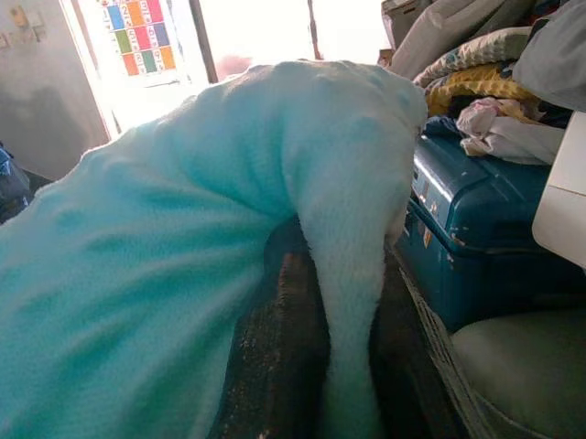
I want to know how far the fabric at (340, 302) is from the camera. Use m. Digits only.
0.062
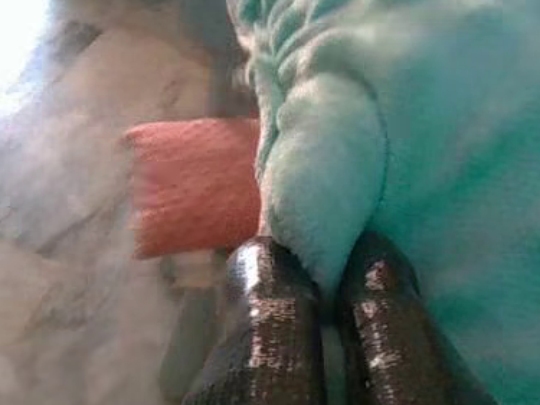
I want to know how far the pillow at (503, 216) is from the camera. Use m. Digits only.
0.101
